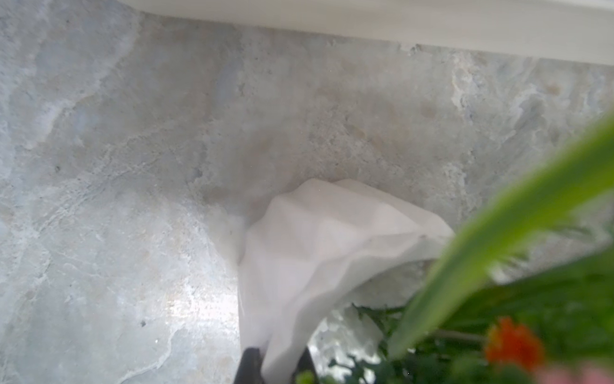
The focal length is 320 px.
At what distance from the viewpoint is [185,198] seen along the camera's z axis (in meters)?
0.145

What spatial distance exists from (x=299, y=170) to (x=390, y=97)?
2.21 inches

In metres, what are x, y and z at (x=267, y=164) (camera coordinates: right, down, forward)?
(-0.020, -0.013, 0.151)

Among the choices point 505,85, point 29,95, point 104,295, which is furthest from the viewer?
point 505,85

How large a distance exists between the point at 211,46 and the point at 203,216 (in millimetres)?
73

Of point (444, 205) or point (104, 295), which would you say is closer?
point (104, 295)

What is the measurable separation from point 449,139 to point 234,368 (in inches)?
6.23

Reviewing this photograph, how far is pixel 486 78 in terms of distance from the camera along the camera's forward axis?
0.552ft

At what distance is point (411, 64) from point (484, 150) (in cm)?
5.9

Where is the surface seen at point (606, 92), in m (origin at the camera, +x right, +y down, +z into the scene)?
(0.160, -0.051, 0.186)

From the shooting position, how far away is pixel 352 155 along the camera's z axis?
0.160 metres

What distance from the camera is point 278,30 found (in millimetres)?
140

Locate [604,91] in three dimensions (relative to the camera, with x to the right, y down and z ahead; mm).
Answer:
(158, -51, 185)

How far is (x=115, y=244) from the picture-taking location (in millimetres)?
141

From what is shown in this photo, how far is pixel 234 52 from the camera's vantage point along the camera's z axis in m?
0.138

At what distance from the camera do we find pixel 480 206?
0.596 feet

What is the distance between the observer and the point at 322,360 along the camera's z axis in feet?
0.377

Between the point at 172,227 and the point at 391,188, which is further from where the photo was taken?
the point at 391,188

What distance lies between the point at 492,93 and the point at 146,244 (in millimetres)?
187

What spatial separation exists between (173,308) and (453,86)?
0.174m

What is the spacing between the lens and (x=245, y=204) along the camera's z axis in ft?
0.498

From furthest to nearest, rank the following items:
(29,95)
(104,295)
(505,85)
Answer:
(505,85)
(104,295)
(29,95)

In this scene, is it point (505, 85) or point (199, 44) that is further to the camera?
point (505, 85)
